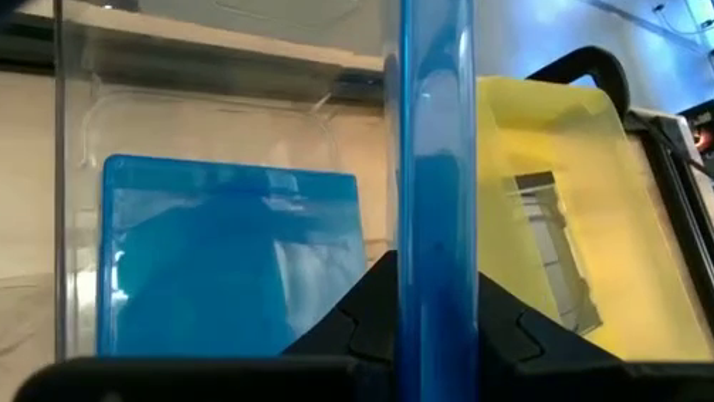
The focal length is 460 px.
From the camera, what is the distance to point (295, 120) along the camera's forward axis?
291 mm

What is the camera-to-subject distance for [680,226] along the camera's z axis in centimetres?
54.9

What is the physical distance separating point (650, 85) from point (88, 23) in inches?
141.00

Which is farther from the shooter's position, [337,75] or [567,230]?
[567,230]

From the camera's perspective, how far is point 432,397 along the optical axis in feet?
0.208

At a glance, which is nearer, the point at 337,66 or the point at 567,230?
the point at 337,66

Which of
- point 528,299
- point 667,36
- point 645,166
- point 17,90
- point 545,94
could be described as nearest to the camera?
point 17,90

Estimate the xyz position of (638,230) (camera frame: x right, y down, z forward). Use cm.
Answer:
(25.6, 2.7, 40.5)

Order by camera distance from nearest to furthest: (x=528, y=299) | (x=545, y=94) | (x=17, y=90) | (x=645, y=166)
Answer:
(x=17, y=90), (x=528, y=299), (x=545, y=94), (x=645, y=166)

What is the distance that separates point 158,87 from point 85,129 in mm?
43

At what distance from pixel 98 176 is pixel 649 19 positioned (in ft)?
14.043

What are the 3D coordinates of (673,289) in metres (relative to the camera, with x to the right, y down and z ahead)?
(0.273, 0.076, 0.381)

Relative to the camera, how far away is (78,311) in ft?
0.660

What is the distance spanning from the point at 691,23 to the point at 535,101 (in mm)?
4924

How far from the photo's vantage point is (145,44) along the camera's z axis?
234 millimetres

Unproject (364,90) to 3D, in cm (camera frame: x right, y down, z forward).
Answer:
(0.5, -7.7, 32.1)

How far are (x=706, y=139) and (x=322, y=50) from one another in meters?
2.437

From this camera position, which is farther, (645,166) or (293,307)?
(645,166)

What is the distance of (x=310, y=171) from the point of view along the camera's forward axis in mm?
274

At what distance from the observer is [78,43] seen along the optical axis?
22.2 cm

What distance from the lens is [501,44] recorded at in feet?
7.060

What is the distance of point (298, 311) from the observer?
0.246 meters
